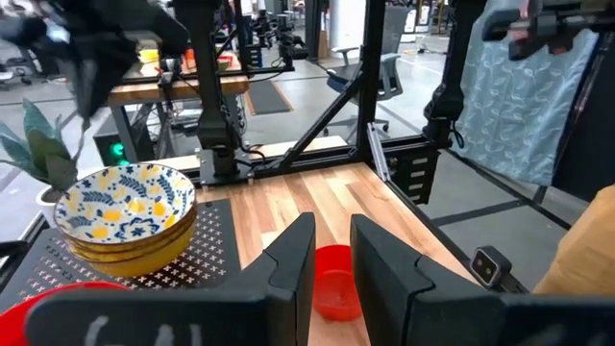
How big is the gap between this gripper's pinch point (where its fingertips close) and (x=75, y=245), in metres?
0.267

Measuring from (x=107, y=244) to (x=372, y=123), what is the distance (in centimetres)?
66.7

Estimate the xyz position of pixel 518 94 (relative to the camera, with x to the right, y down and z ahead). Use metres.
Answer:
(1.399, -0.544, 2.064)

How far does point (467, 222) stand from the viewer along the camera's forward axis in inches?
72.12

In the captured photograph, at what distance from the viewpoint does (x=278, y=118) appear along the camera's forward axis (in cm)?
345.5

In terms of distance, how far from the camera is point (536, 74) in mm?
1929

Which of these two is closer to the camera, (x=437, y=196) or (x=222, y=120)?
(x=222, y=120)

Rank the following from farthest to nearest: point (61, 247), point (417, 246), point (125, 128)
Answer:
point (125, 128)
point (417, 246)
point (61, 247)

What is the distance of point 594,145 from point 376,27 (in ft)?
5.752

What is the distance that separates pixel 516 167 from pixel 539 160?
0.176 metres

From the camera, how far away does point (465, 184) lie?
7.176ft

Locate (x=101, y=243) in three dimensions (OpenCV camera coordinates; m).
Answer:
(-0.179, 0.058, 0.266)

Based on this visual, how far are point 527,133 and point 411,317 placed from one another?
245.3 centimetres

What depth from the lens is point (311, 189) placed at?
0.742 m

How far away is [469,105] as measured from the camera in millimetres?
2467

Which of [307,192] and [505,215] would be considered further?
[505,215]

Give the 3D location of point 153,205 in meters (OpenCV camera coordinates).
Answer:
(-0.180, 0.034, 0.357)

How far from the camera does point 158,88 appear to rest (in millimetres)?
1636

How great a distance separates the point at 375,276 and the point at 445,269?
0.060 ft

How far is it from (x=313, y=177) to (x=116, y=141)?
1.675m

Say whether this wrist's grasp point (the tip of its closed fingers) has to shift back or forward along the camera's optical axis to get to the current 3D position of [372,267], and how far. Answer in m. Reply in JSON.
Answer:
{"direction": "back", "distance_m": 0.028}

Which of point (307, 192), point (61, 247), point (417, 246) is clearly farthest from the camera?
point (307, 192)

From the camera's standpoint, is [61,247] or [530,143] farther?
[530,143]

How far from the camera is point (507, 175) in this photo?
217.1 cm

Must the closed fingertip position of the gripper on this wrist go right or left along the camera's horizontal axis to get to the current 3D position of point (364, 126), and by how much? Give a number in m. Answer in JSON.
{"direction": "right", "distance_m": 0.133}

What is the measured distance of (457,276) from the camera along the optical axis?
0.065 m

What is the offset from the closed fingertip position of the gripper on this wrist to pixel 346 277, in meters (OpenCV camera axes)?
(0.051, 0.148, 0.403)
